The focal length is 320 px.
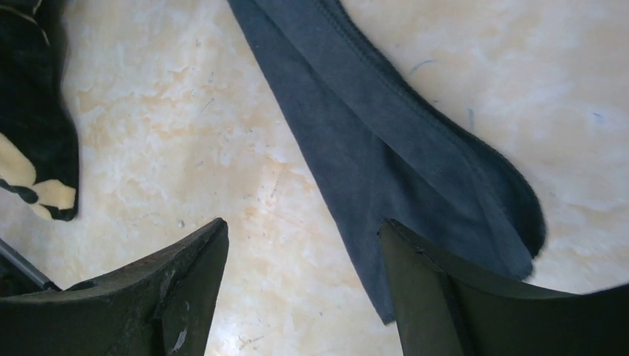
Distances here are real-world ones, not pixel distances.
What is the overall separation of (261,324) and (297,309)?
41mm

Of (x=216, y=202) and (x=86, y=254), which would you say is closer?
(x=216, y=202)

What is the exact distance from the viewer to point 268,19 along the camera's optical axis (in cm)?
26.6

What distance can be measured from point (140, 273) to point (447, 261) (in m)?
0.09

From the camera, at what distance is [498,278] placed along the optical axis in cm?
8.0

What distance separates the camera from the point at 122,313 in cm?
6.4

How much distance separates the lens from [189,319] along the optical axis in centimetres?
9.9

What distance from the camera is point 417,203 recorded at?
22.7 cm

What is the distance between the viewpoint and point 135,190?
0.35m

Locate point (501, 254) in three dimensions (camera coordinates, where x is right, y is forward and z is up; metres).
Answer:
(0.121, 0.205, -0.048)

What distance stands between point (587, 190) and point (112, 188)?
0.43 metres

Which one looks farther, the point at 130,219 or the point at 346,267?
the point at 130,219

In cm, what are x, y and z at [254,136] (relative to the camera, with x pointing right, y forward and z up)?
(-5.3, 28.2, 3.9)

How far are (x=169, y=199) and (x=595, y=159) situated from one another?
0.35 metres

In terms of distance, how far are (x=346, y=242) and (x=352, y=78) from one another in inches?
4.84

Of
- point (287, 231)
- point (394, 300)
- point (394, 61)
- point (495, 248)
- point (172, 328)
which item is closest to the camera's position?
point (172, 328)

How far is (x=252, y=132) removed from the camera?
0.28 m

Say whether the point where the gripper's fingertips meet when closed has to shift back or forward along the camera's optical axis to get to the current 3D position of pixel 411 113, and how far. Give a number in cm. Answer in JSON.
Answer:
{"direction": "forward", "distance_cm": 6.9}

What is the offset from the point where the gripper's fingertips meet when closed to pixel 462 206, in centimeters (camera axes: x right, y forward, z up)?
(10.3, 6.4, 0.3)

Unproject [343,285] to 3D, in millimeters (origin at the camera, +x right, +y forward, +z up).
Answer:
(23, 253, -83)

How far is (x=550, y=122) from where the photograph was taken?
0.19 m

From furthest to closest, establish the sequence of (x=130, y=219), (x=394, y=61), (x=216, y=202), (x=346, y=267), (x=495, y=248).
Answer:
(x=130, y=219)
(x=216, y=202)
(x=346, y=267)
(x=394, y=61)
(x=495, y=248)

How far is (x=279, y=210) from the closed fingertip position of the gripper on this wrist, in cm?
12.9

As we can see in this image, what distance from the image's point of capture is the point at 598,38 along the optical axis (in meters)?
0.18

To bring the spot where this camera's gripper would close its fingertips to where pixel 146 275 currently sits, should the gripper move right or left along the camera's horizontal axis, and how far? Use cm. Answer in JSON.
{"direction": "left", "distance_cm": 3.9}

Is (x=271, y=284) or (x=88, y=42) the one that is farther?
(x=88, y=42)

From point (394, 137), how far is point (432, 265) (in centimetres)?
14.8
